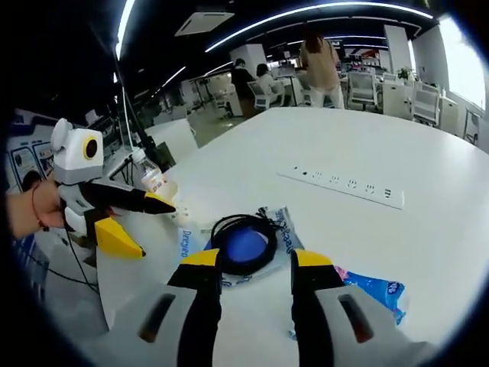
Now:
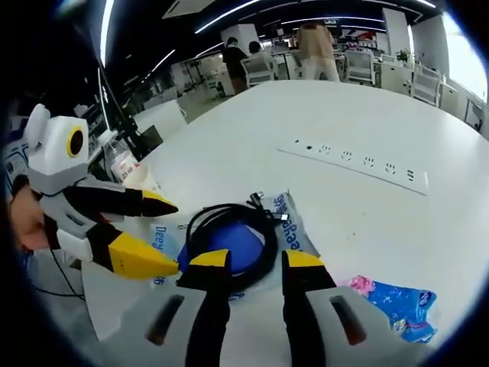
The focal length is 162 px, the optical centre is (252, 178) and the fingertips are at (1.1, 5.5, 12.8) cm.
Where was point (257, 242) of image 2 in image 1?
[262, 242]
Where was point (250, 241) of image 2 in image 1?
[257, 241]
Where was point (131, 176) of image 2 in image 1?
[161, 190]
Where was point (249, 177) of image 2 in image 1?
[253, 196]
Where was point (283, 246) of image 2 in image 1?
[281, 244]
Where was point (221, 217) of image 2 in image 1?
[236, 224]
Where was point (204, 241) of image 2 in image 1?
[222, 242]
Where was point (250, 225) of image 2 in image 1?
[257, 230]
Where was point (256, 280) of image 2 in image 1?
[260, 267]
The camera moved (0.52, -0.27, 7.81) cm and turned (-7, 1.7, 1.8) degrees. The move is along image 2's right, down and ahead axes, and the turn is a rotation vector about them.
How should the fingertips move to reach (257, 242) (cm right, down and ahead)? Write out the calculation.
Match in image 1: (262, 242)
Lens distortion: small
Corrected for the turn = (262, 242) rotated by (7, -1.7, -1.8) degrees = (259, 220)
Shift in y = 220 − 242 = -22 px
Pixels from centre = 220 − 178 = 42 px
Depth = (focal length × move down − pixels from centre × move ahead) ÷ shift = (162 × (-0.27) − 42 × 7.81) ÷ (-22) = (-43.74 − 328.02) ÷ (-22) = -371.76 ÷ (-22) = 16.9 cm
Right of the camera ≈ 0.5 cm
Down from the camera ≈ 7.1 cm
Offset = (right, down, depth) − fingertips = (0.5, 7.1, 16.9) − (1.1, 5.5, 12.8) = (-0.6, 1.6, 4.1) cm
Is that point where the fingertips would close? no
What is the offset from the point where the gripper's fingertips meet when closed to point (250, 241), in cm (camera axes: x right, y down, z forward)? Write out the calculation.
Match in image 1: (257, 241)
Lens distortion: small
Corrected for the turn = (257, 241) rotated by (7, -1.7, -1.8) degrees = (254, 219)
Shift in y = 219 − 241 = -22 px
Pixels from centre = 219 − 178 = 41 px
Depth = (focal length × move down − pixels from centre × move ahead) ÷ shift = (162 × (-0.27) − 41 × 7.81) ÷ (-22) = (-43.74 − 320.21) ÷ (-22) = -363.95 ÷ (-22) = 16.5 cm
Right of the camera ≈ -0.2 cm
Down from the camera ≈ 6.8 cm
Offset = (right, down, depth) − fingertips = (-0.2, 6.8, 16.5) − (1.1, 5.5, 12.8) = (-1.3, 1.3, 3.7) cm
Is that point where the fingertips would close? no
